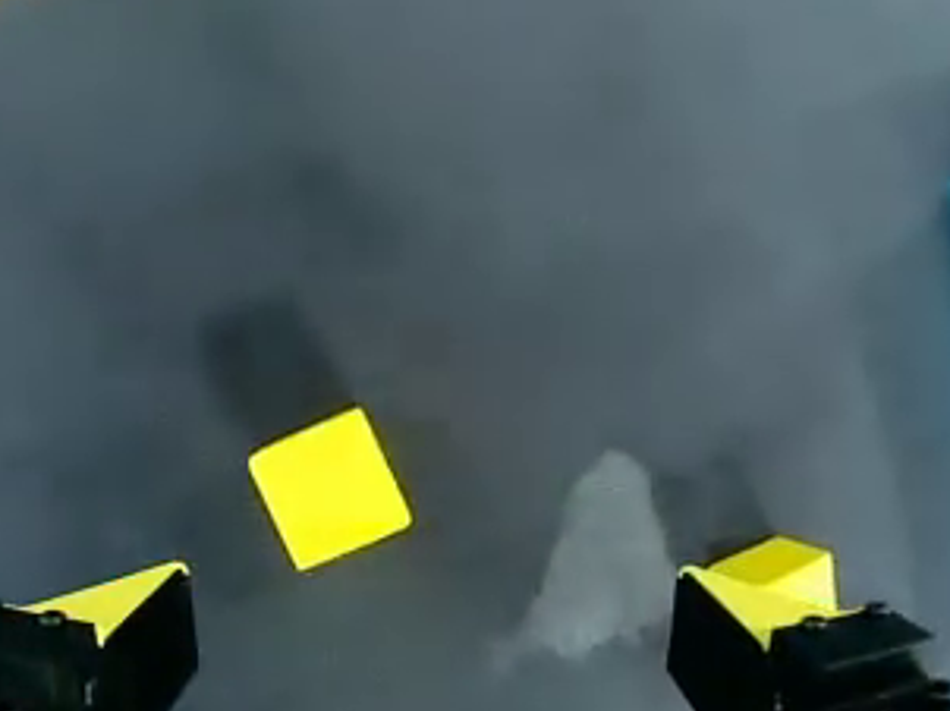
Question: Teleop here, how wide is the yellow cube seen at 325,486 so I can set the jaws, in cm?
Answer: I'd put it at 3.0 cm.

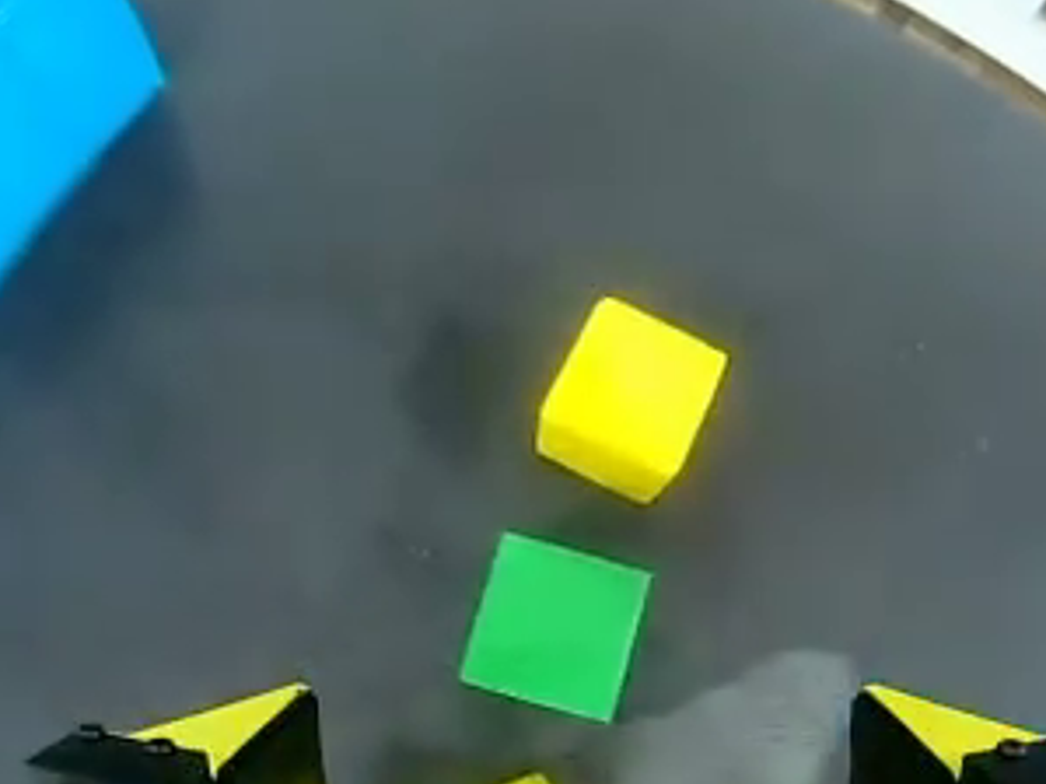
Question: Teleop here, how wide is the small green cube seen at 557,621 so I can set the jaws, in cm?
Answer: I'd put it at 2.9 cm.

